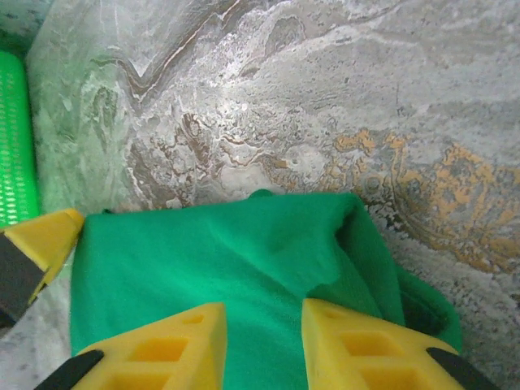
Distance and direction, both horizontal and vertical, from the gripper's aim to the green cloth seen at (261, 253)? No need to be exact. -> 1 mm left; 8 mm up
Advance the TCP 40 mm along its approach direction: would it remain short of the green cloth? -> No
